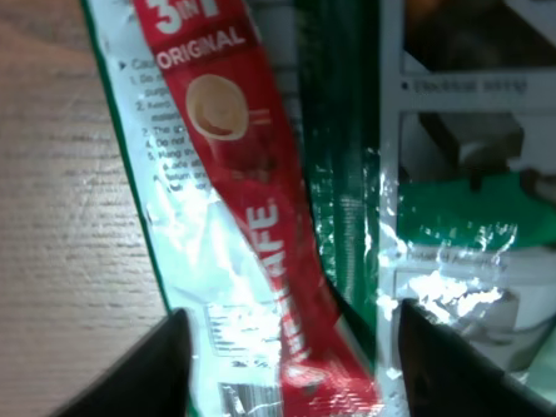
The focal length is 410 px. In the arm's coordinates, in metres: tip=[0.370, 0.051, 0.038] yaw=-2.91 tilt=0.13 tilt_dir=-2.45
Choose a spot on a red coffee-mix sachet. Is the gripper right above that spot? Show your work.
Red coffee-mix sachet: at (202, 35)
Going straight down, the gripper lands at: (277, 294)
Offset right in the image ≈ -0.016 m
Offset up in the image ≈ 0.066 m
Image right, in the arm's axes = (cos(yaw), sin(yaw)) = (cos(-2.91), sin(-2.91)) = (-0.973, -0.230)
Image up, in the arm's axes = (-sin(yaw), cos(yaw)) = (0.230, -0.973)
Move = offset right × image right + offset up × image up = -0.016 × (-0.973, -0.230) + 0.066 × (0.230, -0.973) = (0.031, -0.061) m
New position = tip + move = (0.370, 0.051) + (0.031, -0.061) = (0.401, -0.010) m
Distance to move = √(0.031² + (-0.061)²) = 0.068 m
Lined up (within 0.02 m)? 0.068 ≥ 0.02, so no
